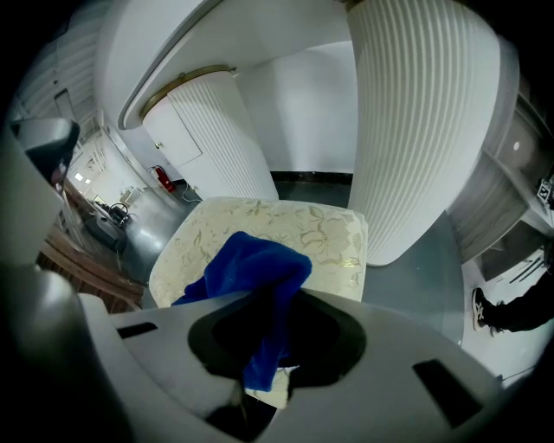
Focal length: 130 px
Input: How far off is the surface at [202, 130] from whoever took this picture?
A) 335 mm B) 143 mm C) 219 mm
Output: A
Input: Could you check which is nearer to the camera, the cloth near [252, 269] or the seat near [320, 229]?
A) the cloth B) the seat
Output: A
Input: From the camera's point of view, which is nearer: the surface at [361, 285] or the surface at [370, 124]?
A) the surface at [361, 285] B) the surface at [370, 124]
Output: A
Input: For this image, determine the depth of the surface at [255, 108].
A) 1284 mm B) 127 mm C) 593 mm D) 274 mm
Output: C
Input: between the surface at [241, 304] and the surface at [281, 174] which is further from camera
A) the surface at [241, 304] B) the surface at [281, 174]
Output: B
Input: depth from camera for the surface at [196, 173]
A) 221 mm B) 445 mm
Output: B
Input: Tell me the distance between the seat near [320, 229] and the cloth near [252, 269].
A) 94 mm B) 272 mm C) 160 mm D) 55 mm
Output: A
